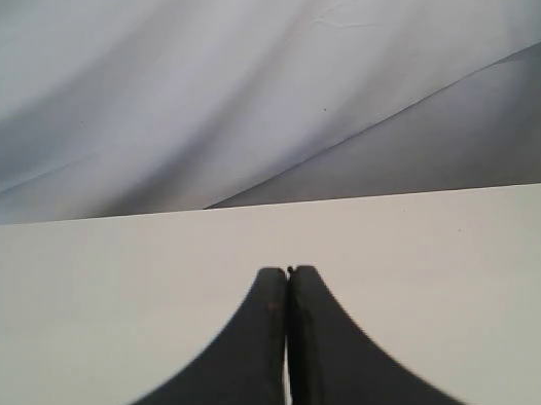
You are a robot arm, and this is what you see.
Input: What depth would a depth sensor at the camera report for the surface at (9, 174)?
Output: ~34.3 inches.
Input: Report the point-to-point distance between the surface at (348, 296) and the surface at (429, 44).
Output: ~23.1 inches.
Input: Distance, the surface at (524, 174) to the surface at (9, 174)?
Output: ~38.3 inches.
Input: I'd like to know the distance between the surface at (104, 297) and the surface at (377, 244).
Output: ~12.0 inches.
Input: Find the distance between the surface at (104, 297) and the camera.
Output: ~20.7 inches.
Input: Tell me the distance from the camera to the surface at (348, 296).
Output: ~19.7 inches.
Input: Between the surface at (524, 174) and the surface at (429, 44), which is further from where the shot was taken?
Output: The surface at (524, 174).
